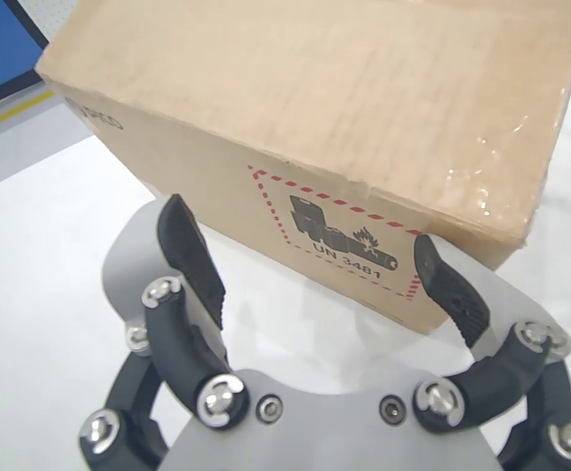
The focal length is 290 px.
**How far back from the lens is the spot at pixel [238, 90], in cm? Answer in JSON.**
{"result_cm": 12.6}

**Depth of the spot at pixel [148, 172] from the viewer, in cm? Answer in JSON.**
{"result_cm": 24.0}

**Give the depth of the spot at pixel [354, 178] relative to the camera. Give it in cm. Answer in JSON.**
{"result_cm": 10.1}

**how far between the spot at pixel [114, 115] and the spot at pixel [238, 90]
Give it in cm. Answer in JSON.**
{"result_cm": 10.4}

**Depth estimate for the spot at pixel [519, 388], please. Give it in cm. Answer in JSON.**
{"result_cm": 6.2}

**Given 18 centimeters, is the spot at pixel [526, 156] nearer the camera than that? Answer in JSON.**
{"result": true}

